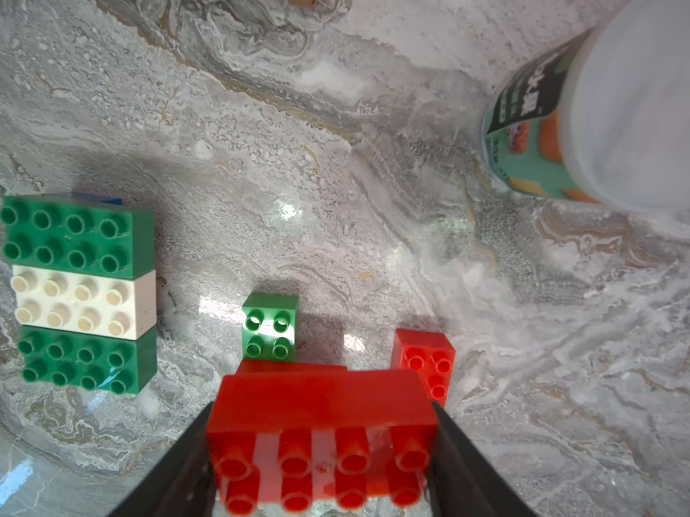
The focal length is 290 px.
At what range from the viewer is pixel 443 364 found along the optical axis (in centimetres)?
17.8

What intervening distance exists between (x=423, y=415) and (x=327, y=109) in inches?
5.66

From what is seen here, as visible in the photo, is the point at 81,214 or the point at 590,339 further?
the point at 590,339

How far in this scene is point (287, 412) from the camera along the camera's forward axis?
8.1cm

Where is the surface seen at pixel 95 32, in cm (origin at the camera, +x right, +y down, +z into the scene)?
(-13.5, -11.4, 14.3)

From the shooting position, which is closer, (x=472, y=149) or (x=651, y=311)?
(x=472, y=149)

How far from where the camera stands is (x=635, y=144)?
10.3 centimetres

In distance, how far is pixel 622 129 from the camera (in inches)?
4.02

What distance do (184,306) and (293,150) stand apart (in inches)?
4.62

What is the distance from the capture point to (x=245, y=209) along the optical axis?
170mm

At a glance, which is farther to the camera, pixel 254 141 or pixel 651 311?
pixel 651 311

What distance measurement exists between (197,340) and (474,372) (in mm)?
187

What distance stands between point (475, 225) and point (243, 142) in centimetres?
14.3

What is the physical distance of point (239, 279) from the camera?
18.1 centimetres

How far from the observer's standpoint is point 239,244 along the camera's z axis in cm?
17.5

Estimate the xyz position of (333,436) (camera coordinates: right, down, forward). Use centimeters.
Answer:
(-0.3, 4.5, 7.9)

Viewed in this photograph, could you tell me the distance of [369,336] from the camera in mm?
195
